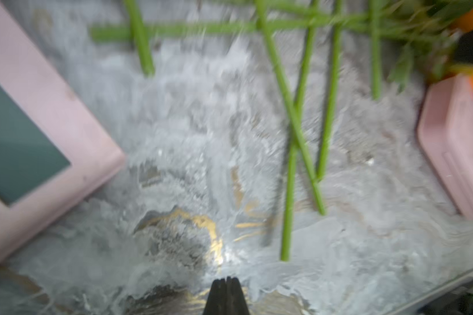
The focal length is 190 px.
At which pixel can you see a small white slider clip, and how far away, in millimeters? small white slider clip not found
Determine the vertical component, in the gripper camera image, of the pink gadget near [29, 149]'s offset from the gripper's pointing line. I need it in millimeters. 62 mm up
